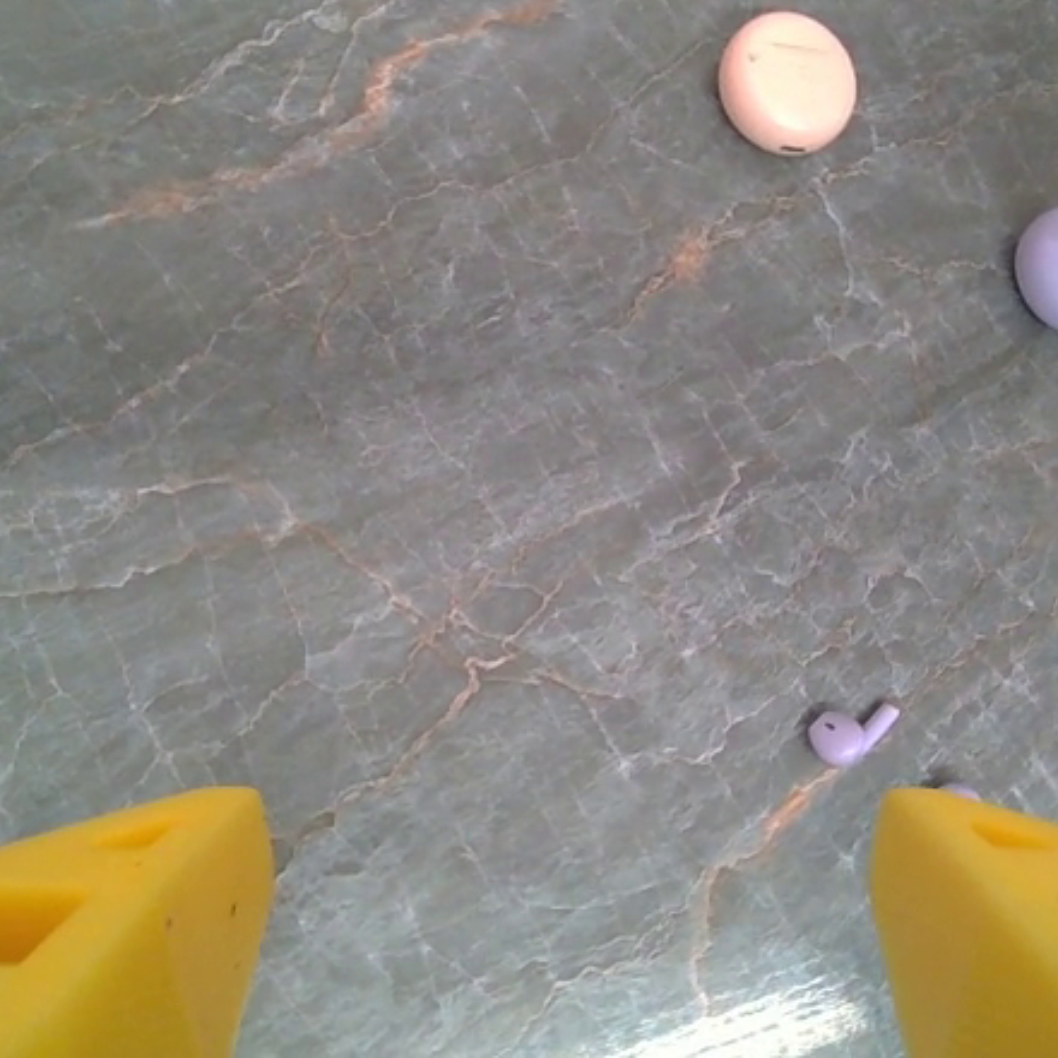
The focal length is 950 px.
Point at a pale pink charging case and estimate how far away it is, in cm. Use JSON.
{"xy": [785, 73], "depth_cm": 31.8}
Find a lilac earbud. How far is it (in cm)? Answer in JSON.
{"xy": [837, 739], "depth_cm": 29.1}
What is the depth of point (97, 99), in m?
0.27
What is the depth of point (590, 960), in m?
0.27
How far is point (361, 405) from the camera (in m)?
0.28
